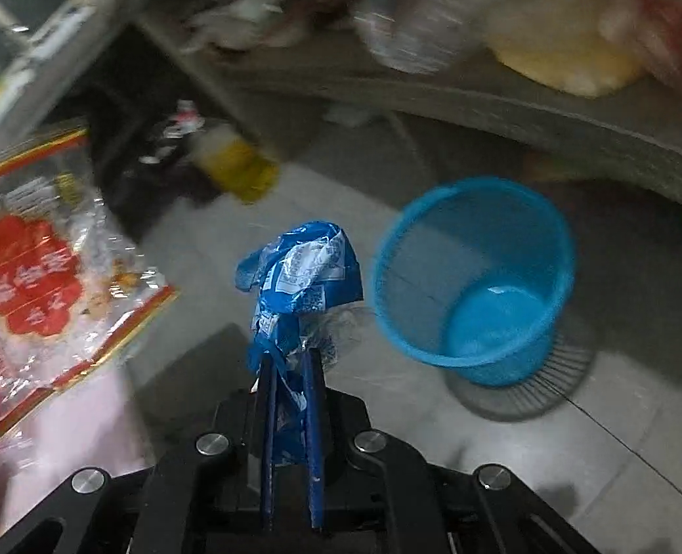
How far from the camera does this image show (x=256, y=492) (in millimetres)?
70

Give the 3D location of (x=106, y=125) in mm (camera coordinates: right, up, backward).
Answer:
(-888, 589, -1287)

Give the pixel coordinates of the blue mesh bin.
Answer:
(474, 279)

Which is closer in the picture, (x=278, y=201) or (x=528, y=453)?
(x=528, y=453)

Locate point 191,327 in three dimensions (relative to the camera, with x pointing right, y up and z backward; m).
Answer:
(-0.420, -0.145, -1.082)

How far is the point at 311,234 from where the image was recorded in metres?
0.12

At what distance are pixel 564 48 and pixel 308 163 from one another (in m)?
0.96

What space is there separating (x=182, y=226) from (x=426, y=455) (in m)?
1.24

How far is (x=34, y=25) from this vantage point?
3.748 feet

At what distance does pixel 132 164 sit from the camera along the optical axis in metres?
1.42

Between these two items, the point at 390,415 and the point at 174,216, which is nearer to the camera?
the point at 390,415

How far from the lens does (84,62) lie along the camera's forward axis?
0.92m

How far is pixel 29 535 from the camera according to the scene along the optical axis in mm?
45

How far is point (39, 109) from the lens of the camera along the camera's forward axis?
898mm

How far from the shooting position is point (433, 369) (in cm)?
64.5

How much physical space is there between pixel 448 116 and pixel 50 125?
129.1 centimetres

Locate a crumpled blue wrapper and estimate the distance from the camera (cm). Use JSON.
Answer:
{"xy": [300, 274], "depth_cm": 11.7}

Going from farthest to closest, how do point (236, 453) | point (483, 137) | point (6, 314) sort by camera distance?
point (483, 137), point (6, 314), point (236, 453)

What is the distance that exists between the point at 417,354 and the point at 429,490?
373 mm
